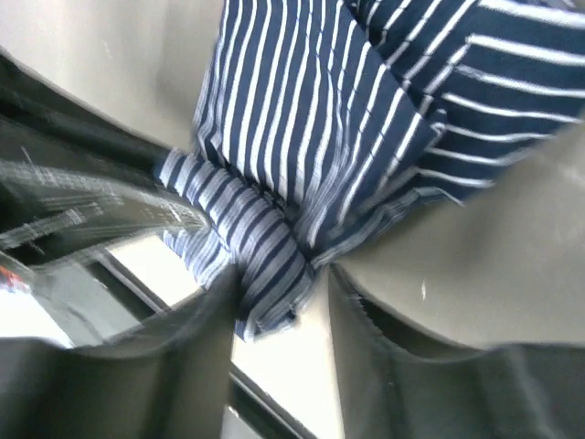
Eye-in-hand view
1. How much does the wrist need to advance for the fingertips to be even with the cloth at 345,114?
2.2 centimetres
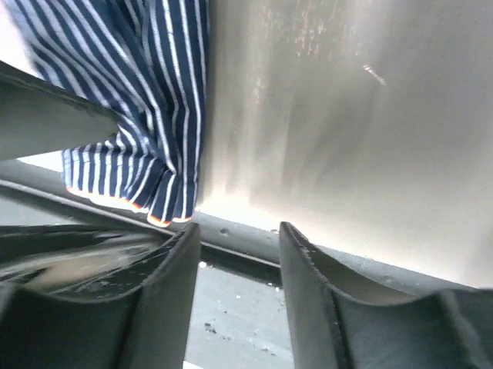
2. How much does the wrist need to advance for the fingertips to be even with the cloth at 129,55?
5.0 centimetres
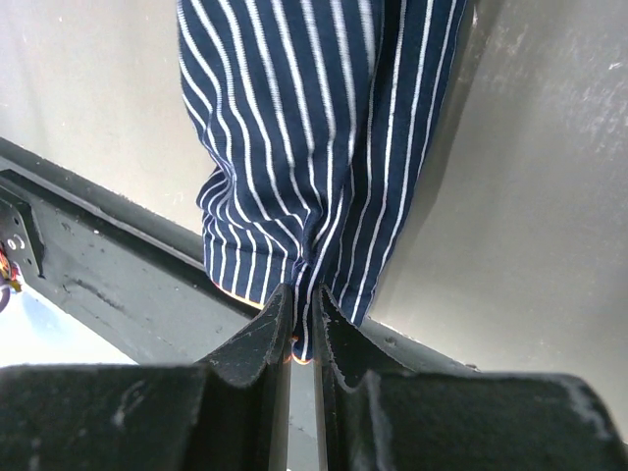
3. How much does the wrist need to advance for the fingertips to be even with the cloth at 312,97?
2.0 centimetres
